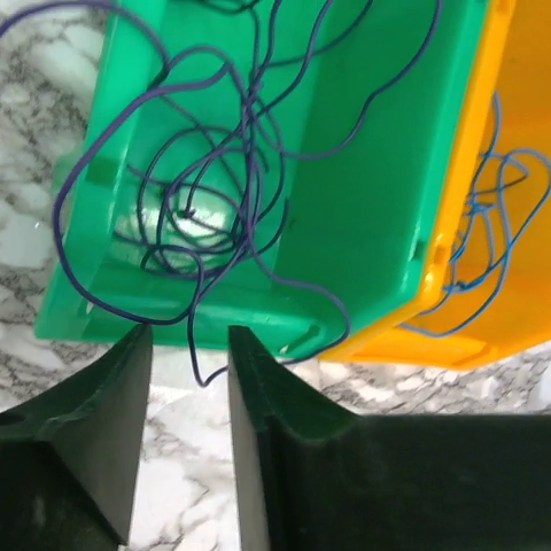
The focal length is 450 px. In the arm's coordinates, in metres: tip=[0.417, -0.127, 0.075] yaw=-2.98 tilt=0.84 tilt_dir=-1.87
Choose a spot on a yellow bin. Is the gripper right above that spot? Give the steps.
Yellow bin: pixel (534, 310)
Where the gripper would land: (181, 330)
Offset right in the image ≈ 0.177 m
Offset up in the image ≈ -0.006 m (measured parallel to the ground, though from here the point appears above the landing spot)
Image right, in the arm's axes = (cos(yaw), sin(yaw)) = (cos(-2.98), sin(-2.98)) = (-0.987, -0.161)
Image up, in the arm's axes = (-sin(yaw), cos(yaw)) = (0.161, -0.987)
Move = offset right × image right + offset up × image up = 0.177 × (-0.987, -0.161) + (-0.006) × (0.161, -0.987) = (-0.176, -0.023) m
Target = tip + move = (0.417, -0.127) + (-0.176, -0.023) = (0.241, -0.150) m
Length of the move = √((-0.176)² + (-0.023)²) = 0.177 m
Lined up (within 0.02 m)? 0.177 ≥ 0.02, so no
